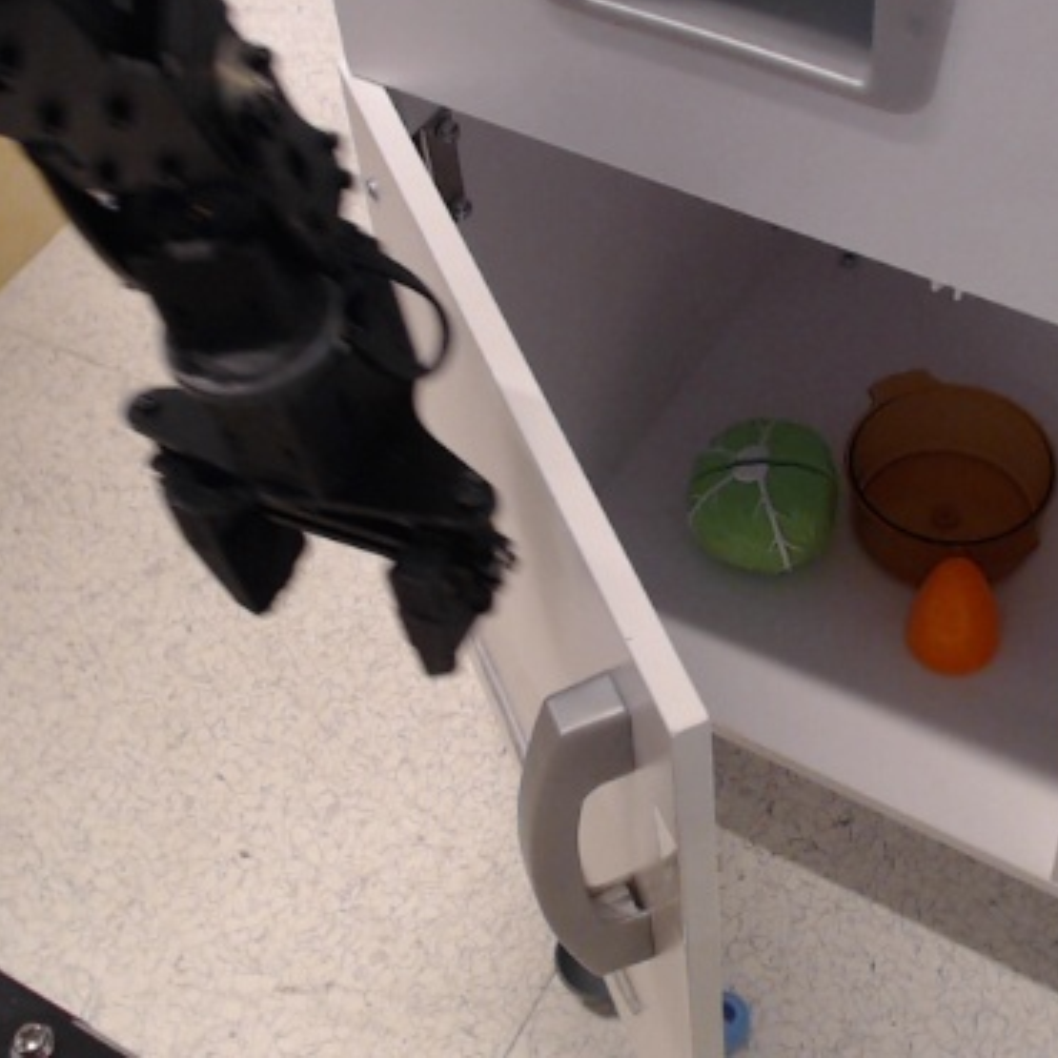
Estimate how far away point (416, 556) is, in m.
0.416
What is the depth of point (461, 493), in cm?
40.9
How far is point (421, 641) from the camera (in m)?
0.441
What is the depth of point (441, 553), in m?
0.415
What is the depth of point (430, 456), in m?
0.418
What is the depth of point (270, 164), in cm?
34.2
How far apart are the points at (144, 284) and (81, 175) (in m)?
0.036
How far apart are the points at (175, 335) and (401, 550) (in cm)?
8.0
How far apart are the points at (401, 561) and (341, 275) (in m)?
0.070
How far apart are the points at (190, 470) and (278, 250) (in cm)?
9.8
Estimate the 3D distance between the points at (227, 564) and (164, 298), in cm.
11.1
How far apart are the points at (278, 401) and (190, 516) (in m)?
0.073
